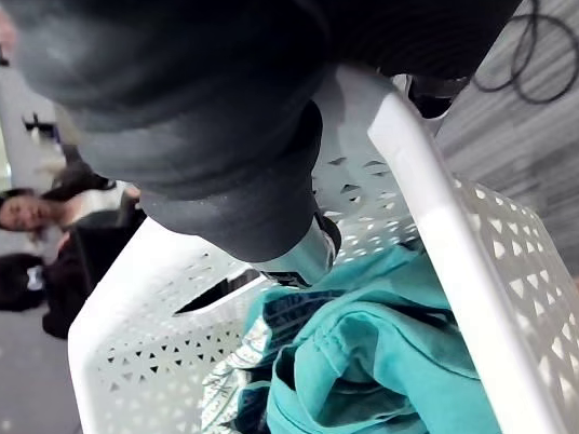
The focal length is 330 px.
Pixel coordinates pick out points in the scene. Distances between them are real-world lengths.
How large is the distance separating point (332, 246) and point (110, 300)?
4.73 inches

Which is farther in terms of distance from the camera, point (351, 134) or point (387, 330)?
point (387, 330)

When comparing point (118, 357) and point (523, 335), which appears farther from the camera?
point (118, 357)

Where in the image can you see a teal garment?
(393, 382)

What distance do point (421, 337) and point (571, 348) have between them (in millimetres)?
45

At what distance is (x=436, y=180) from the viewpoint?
7.2 cm

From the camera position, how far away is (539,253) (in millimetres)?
131

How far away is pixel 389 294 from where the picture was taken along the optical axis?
0.14m

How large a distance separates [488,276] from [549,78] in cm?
71.8

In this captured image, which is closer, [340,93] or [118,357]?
[340,93]

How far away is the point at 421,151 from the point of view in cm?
7.2

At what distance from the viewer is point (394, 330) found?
0.405 feet

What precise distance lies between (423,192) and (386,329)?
75 millimetres

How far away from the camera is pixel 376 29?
6.6cm

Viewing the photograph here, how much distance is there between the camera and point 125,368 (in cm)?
21.9

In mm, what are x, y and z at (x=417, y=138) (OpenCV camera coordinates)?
(28, -17, 72)

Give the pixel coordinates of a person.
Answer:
(25, 212)

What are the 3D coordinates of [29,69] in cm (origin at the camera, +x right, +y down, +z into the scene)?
(-3.6, -2.0, 4.8)

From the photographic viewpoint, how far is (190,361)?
0.771 feet

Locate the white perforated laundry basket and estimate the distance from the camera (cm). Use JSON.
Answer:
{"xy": [445, 209], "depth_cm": 7.1}
